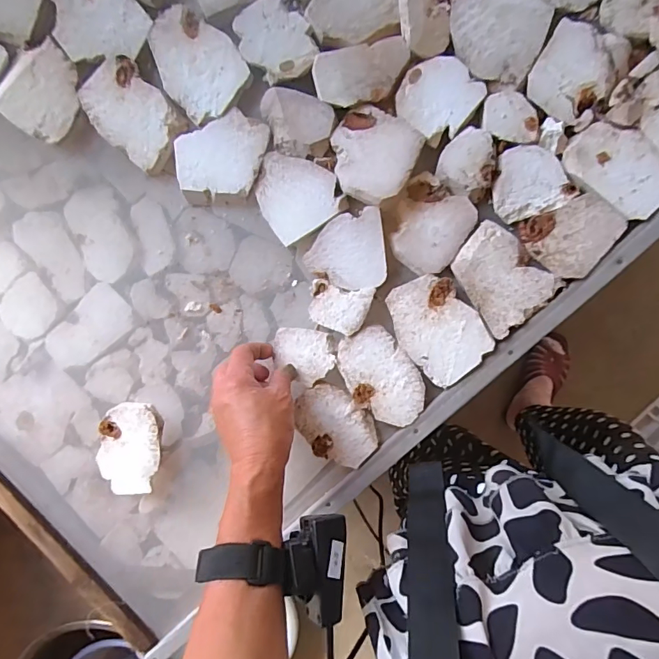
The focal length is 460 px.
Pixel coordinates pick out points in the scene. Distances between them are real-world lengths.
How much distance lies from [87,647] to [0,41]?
4.234 ft

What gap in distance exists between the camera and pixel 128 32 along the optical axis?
42.3cm

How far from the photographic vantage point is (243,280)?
1.639ft

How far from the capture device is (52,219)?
1.653 ft

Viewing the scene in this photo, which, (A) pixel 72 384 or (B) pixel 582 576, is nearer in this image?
(B) pixel 582 576

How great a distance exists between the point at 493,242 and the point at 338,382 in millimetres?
190

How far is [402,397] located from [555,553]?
180 millimetres

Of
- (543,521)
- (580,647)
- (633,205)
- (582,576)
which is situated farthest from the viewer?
(633,205)

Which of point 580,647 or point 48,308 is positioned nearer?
point 580,647

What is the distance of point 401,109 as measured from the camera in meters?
0.42

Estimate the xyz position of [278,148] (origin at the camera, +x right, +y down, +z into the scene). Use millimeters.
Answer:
(-47, -166, 424)

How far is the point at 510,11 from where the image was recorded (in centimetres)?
40.5

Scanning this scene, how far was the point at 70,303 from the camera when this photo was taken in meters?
0.52

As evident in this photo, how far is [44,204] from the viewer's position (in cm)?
49.3

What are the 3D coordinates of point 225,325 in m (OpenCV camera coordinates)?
(-0.116, -0.004, 0.506)

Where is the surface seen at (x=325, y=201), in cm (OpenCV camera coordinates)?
(-0.4, -11.6, 42.2)

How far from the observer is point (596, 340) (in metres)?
0.99

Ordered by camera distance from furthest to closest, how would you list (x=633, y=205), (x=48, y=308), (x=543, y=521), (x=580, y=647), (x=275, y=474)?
(x=48, y=308) > (x=633, y=205) > (x=275, y=474) > (x=543, y=521) > (x=580, y=647)

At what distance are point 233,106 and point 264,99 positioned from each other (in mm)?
30

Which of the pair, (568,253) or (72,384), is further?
(72,384)

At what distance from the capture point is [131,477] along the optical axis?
0.46 meters

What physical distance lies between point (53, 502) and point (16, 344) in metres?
0.18

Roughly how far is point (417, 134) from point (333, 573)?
36.3cm
